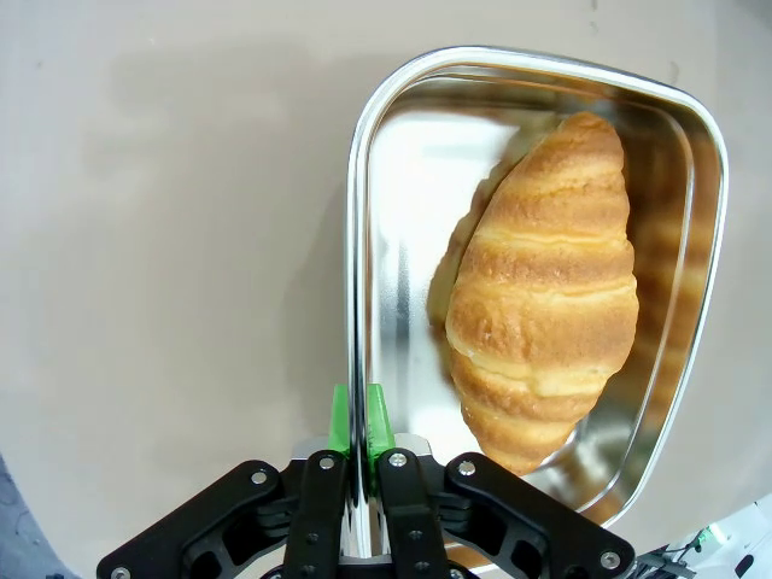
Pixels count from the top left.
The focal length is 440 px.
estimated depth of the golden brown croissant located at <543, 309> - 13 centimeters.
